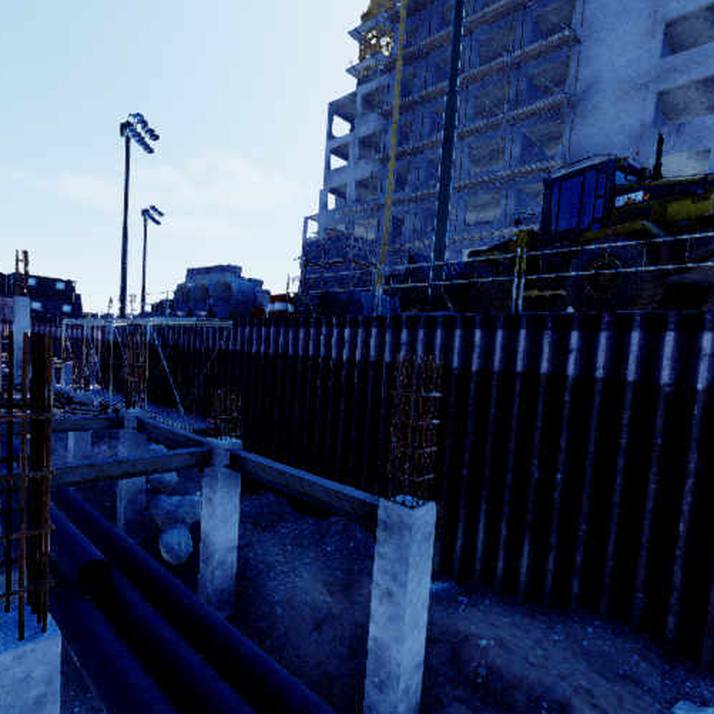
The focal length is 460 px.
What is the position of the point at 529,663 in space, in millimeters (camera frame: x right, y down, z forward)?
(2877, 5185, 7626)

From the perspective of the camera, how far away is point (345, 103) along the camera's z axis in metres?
48.3

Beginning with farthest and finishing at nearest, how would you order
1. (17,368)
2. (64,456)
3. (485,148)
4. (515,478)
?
1. (485,148)
2. (17,368)
3. (64,456)
4. (515,478)

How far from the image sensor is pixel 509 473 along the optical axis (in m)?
9.99

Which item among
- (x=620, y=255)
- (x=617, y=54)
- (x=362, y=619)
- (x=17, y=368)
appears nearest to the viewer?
(x=362, y=619)

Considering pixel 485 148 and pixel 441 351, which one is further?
pixel 485 148

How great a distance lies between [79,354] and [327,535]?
4504 centimetres

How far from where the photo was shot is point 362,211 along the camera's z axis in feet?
145

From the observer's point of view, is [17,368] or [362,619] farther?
[17,368]

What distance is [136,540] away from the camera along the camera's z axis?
517 inches

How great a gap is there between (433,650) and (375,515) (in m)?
3.35

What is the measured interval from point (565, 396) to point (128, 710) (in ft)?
29.6

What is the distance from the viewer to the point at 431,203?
39993 millimetres

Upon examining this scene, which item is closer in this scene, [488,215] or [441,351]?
[441,351]

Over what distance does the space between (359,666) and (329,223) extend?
44.3 metres

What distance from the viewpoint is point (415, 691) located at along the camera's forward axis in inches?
261

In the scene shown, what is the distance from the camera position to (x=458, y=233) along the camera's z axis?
1504 inches

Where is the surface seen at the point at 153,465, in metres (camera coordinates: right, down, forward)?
(-4.12, 2.19, 8.74)

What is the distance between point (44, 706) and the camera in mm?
2902

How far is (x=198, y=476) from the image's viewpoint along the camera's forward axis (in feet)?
59.1

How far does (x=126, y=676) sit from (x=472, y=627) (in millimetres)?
6115

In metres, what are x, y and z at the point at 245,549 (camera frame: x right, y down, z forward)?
(-3.14, 5.40, 12.21)

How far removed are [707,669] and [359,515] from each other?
629 cm
